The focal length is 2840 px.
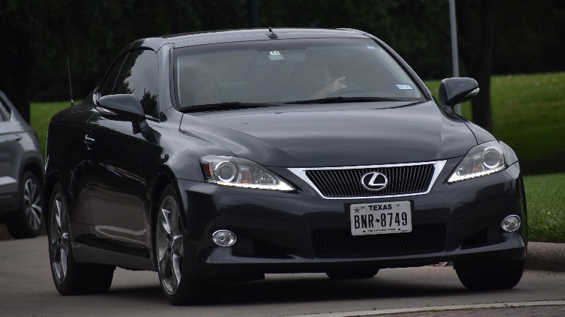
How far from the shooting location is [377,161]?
1534 centimetres

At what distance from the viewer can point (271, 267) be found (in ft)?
50.5

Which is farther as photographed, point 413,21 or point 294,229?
point 413,21

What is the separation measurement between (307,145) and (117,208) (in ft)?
9.09

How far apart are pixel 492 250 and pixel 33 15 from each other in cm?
3339

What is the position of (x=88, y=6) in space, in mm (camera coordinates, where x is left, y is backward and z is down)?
(3493, -50937, -2738)

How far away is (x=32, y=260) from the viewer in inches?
1094

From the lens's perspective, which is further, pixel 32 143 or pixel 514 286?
pixel 32 143

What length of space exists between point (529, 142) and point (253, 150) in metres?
50.0

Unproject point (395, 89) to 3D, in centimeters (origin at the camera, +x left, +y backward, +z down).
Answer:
(-73, -1816, -44)

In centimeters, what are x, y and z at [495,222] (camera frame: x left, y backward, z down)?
(-119, -1582, 36)

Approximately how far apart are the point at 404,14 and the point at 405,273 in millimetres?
40291

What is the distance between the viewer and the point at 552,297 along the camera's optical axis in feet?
51.5

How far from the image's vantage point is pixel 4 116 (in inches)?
1391

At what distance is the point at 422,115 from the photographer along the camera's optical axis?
16859 mm

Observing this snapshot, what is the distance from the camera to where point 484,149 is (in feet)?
52.3

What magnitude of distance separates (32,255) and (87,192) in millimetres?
10310

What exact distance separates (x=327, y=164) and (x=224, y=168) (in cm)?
57

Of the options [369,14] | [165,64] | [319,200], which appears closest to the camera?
[319,200]

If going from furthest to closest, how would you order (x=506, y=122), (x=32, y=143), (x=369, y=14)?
(x=506, y=122) → (x=369, y=14) → (x=32, y=143)

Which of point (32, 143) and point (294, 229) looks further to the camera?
point (32, 143)

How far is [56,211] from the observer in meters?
20.6

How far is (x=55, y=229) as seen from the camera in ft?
67.9
